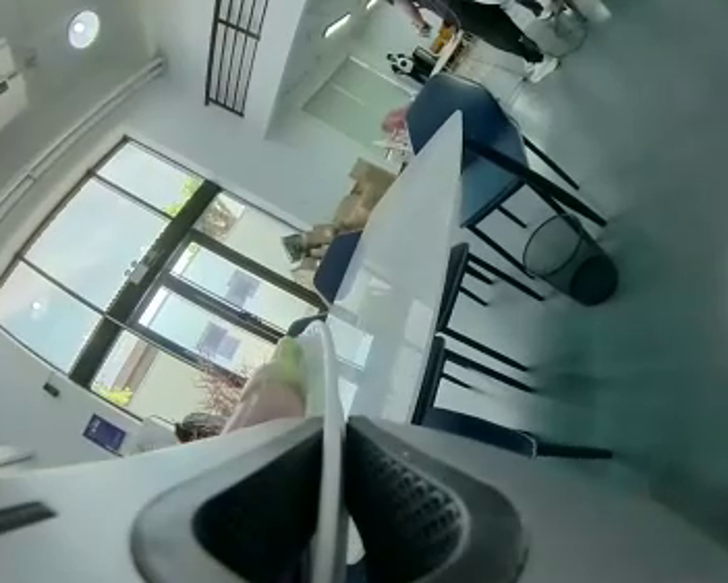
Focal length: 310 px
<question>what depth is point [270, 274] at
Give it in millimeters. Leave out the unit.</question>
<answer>4545</answer>
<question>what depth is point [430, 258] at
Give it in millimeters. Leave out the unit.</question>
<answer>600</answer>
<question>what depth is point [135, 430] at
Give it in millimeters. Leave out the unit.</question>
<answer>2946</answer>
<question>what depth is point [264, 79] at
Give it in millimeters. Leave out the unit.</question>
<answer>4018</answer>
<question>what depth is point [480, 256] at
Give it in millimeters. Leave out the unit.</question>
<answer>1805</answer>
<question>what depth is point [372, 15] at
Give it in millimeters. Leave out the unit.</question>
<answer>5824</answer>
